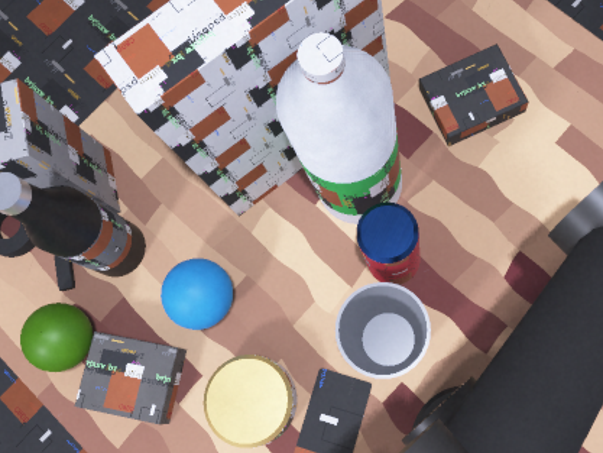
So how far away from us is the card seen at (333, 420) in this picture?
A) 1155 mm
B) 501 mm
C) 330 mm
D) 760 mm
D

What distance separates the bottle seen at (341, 125) from the camera?
A) 325 mm
B) 940 mm
C) 553 mm
C

Estimate how far the box seen at (20, 144) lies from the bottle seen at (341, 125) in the physical scene.
A) 602 mm
B) 275 mm
B

Depth estimate for the spot at pixel (353, 381), please.
A) 3348 mm
B) 1600 mm
C) 7003 mm
D) 765 mm
D

Depth of the box seen at (20, 144) from the viewer?
A) 652 mm
B) 379 mm
C) 1121 mm
A

